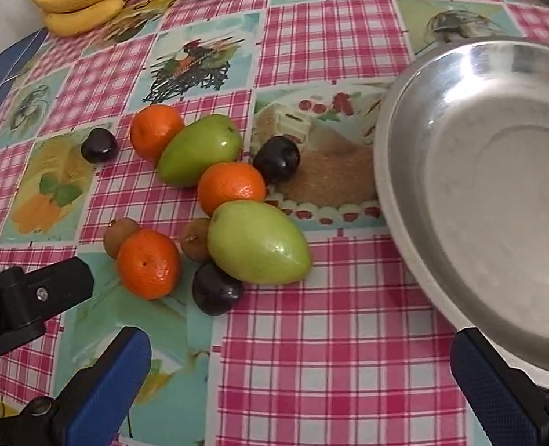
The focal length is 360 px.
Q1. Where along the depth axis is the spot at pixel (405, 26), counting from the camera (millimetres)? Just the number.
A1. 264

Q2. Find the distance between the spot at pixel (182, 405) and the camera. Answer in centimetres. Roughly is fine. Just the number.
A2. 17

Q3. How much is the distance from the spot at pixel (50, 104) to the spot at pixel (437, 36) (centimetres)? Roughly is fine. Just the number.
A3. 42

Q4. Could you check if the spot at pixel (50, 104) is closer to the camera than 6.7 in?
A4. No.

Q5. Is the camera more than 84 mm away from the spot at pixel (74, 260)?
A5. Yes.

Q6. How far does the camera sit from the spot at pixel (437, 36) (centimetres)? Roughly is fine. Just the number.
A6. 25

